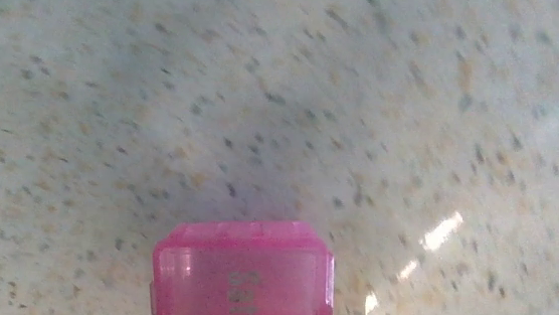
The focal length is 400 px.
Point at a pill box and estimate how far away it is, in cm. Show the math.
Location: (238, 286)
Endpoints: (151, 287), (332, 287)
Size in pixels = 332 − 151 = 181 px
Physical size ≈ 3.6 cm
Depth = focal length × physical size / size in pixels = 400 × 3.6 / 181 = 8.0 cm
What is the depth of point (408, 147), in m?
0.106
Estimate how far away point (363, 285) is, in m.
0.111
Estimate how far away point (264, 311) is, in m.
0.078
